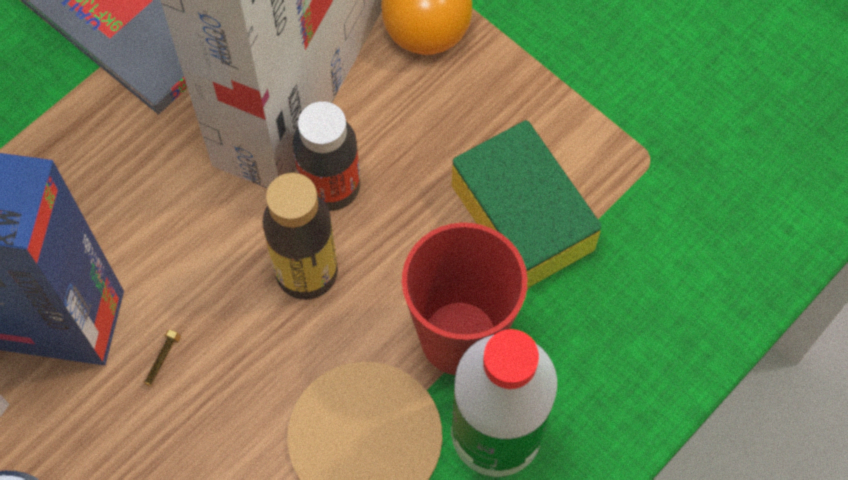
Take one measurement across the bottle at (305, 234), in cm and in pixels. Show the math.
Real size ≈ 4.1 cm
Opposite edges: (267, 242), (332, 229)
Size in the image = sqrt((332 - 267)^2 + (242 - 229)^2) = 66 px
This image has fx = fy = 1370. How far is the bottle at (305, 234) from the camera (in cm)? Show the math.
Distance = focal length * real size / size in the image = 1370 * 4.1 / 66 = 85.1 cm
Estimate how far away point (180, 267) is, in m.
0.930
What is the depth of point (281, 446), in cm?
88.1
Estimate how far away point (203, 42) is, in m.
0.792
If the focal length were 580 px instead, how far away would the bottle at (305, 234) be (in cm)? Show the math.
Distance = focal length * real size / size in the image = 580 * 4.1 / 66 = 36.0 cm
